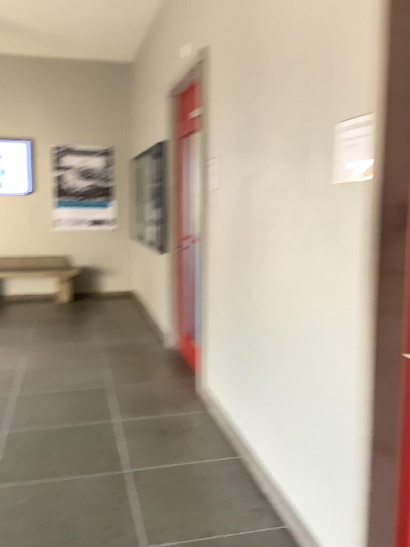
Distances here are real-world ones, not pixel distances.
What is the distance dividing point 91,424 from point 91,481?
72cm

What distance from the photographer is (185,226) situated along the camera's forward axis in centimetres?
481

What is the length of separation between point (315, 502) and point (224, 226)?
70.5 inches

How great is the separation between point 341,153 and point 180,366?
3.04 metres

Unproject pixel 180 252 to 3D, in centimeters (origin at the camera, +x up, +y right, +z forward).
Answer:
(19, -22, 493)

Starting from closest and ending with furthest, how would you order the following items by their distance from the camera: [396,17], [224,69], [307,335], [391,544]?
[396,17] < [391,544] < [307,335] < [224,69]

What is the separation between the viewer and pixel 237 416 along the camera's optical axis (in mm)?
3258

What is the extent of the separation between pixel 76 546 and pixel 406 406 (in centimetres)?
148

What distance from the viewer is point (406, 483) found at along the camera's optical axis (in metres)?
1.73

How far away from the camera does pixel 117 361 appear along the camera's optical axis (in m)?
4.76

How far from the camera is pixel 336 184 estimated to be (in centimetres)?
201

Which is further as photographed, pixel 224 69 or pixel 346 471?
pixel 224 69

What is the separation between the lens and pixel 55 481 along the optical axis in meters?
2.81

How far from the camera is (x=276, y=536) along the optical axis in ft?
7.75

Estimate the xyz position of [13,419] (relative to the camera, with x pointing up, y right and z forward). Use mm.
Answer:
(-935, -1231, 3579)

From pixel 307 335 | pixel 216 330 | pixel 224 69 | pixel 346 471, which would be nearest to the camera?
pixel 346 471

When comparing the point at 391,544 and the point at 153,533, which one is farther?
the point at 153,533

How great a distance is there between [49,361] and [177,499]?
2.43 metres

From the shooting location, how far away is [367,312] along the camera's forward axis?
5.75ft

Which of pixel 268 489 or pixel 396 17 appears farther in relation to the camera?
pixel 268 489

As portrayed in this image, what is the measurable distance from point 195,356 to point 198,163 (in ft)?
5.11

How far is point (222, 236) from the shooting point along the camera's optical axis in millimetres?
3594

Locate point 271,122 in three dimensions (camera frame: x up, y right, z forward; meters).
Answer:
(0.73, 0.32, 2.67)
